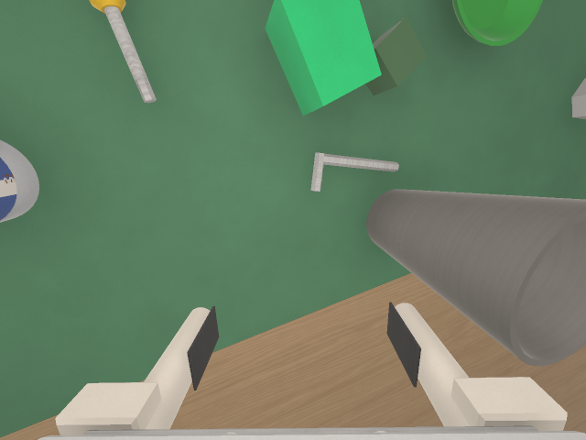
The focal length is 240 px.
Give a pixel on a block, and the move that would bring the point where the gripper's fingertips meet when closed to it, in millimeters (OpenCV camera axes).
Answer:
(321, 49), offset (10, -131, 0)

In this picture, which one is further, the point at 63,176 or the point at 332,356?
the point at 332,356

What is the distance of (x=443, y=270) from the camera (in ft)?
0.374

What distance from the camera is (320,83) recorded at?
0.120 meters

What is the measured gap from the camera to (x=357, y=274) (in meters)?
0.199

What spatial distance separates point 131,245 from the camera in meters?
0.147

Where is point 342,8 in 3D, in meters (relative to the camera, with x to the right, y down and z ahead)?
(0.024, -0.101, 0.114)

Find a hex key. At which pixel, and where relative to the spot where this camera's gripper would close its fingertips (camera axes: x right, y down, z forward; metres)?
(346, 162), offset (0.033, -0.088, 0.049)

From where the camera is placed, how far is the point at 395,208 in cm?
15.9

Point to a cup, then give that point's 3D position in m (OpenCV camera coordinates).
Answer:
(495, 262), at (0.077, 0.016, 0.091)

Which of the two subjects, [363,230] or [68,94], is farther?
[363,230]

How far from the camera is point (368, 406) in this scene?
1.219 m

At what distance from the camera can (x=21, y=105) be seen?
11.7 cm

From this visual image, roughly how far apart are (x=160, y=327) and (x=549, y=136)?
363mm

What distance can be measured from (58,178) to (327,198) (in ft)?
0.519

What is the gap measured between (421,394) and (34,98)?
1.780 metres

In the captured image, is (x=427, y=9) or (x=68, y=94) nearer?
(x=68, y=94)

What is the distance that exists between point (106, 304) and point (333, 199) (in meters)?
0.165

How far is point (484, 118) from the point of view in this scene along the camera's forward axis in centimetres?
19.4

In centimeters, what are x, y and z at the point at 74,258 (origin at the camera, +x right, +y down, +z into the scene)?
(-12.8, 2.3, 14.0)
